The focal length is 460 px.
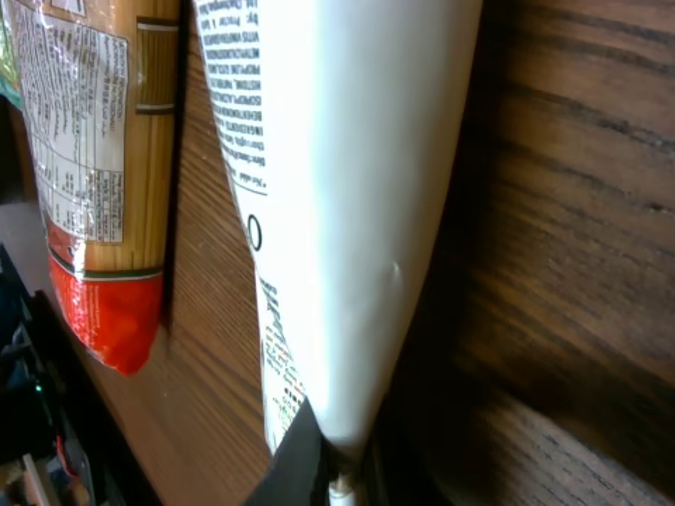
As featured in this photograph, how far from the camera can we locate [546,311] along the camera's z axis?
3.46 inches

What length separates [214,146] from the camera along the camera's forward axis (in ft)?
0.54

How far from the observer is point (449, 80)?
0.07m

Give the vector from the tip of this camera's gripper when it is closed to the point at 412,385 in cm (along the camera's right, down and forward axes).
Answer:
(1.8, 0.0, 2.3)

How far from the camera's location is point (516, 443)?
0.10m

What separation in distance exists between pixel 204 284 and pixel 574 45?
0.533 ft

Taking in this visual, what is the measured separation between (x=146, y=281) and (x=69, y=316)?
0.04 meters

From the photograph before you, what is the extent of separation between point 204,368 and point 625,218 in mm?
190

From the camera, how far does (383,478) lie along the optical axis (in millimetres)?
61

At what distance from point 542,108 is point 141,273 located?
180mm

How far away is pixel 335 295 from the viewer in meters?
0.07

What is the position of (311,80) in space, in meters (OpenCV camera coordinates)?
(-0.004, -0.026, 0.068)

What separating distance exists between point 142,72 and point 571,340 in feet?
0.51

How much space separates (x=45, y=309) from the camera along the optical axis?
1.627 feet

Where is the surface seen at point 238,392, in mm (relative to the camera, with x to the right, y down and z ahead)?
(-42, 60, 196)

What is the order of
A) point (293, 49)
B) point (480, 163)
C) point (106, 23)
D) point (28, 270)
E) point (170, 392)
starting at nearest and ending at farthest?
point (293, 49) < point (480, 163) < point (106, 23) < point (170, 392) < point (28, 270)

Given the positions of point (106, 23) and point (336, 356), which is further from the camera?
point (106, 23)

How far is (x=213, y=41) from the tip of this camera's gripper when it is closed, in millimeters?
85

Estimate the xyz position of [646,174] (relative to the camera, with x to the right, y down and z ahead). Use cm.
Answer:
(5.0, -1.3, 7.1)

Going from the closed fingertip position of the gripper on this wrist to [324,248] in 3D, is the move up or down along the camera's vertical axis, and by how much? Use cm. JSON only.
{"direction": "up", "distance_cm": 3.5}

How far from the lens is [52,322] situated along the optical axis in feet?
1.55

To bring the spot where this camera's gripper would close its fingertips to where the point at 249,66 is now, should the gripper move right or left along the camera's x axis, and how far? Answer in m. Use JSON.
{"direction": "left", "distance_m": 0.018}

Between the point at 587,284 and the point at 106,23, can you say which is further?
the point at 106,23

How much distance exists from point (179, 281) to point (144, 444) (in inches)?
7.19

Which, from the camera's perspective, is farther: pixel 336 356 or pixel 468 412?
pixel 468 412

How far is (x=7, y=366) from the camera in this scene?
1.359 feet

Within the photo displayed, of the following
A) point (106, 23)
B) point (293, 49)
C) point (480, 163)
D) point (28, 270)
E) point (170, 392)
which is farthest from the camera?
point (28, 270)
